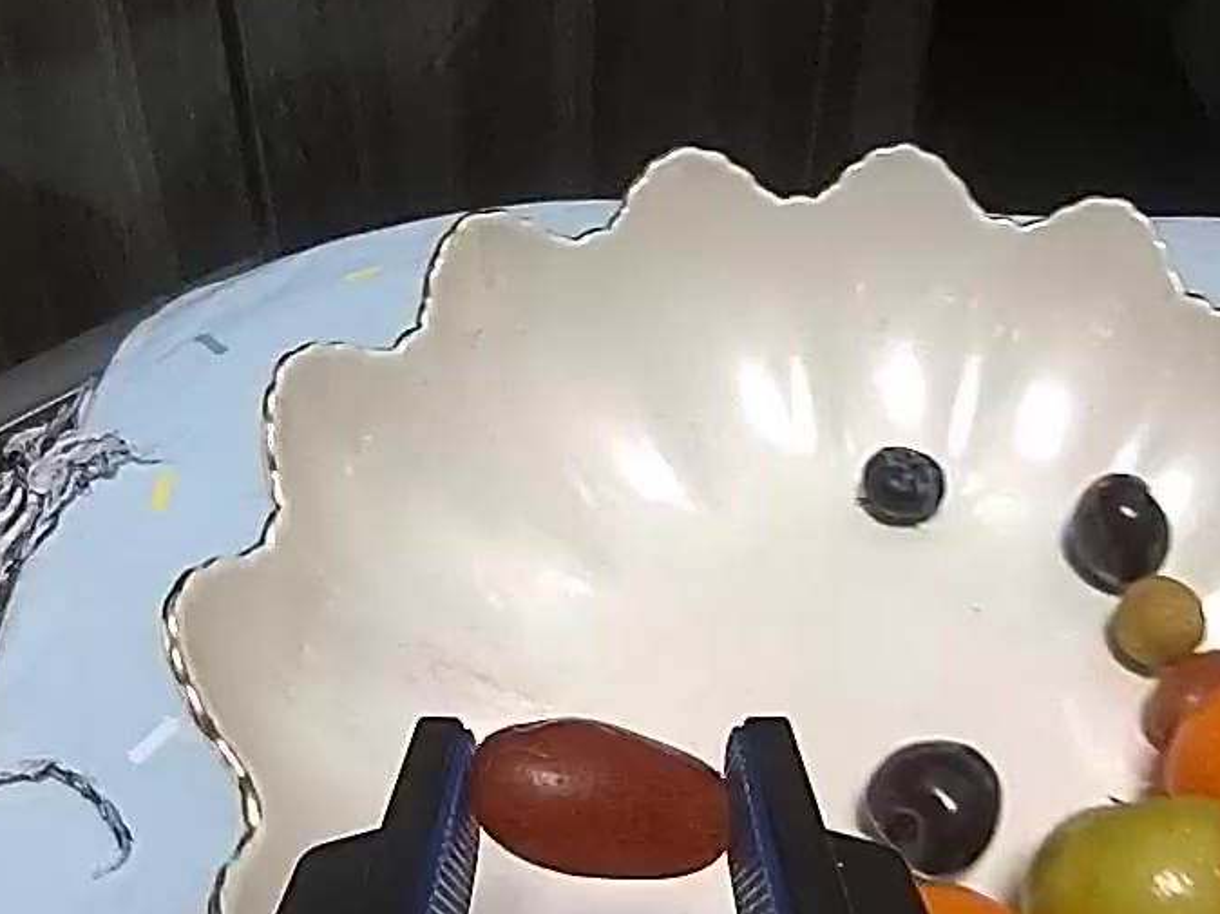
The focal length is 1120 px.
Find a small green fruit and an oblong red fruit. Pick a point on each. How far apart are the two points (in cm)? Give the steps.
Small green fruit: pixel (1159, 623), depth ≈ 23.5 cm
Oblong red fruit: pixel (598, 822), depth ≈ 11.0 cm
Gap in the image plane ≈ 13.1 cm
Depth gap = 23.5 - 11.0 = 12.5 cm
Total distance = √(gap in the image plane² + depth gap²) = √(13.1² + 12.5²) = 18.1 cm
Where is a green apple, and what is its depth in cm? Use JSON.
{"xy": [1146, 904], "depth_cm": 16.2}
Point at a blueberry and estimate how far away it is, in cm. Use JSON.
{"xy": [902, 487], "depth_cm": 27.2}
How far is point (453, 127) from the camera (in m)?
0.483
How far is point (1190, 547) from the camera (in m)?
0.262
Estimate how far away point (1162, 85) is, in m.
0.501
